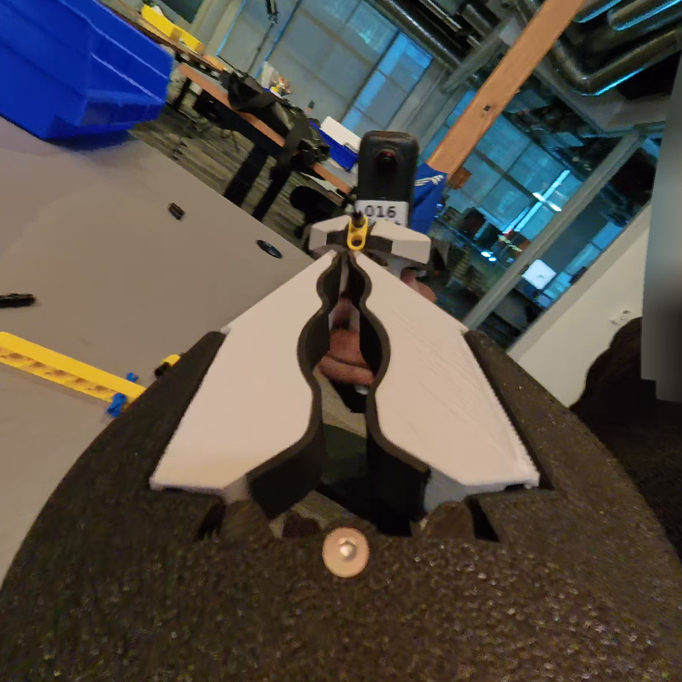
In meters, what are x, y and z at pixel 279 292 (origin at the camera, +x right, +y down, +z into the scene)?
(-0.016, -0.014, 0.109)

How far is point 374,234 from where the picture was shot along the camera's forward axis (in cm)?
16.2

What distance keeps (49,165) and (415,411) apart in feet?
1.148

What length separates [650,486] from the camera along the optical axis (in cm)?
21.7

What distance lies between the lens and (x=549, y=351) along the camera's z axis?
2.789 meters

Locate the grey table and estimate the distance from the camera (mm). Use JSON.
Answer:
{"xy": [25, 491], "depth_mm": 135}

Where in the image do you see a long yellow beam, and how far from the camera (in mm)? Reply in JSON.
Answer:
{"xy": [61, 369], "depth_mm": 165}

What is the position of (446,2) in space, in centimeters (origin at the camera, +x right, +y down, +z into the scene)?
(119.0, -379.8, 403.9)

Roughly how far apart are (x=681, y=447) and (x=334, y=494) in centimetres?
25.6

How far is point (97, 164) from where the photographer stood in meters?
0.347

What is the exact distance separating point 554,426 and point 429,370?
2.5cm

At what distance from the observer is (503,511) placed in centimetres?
6.3

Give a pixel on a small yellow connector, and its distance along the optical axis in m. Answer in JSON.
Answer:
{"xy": [356, 232], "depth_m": 0.154}

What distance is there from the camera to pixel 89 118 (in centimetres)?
31.6

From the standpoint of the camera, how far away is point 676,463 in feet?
0.694

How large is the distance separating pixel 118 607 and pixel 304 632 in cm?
2.2

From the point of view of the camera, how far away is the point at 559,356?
2783mm
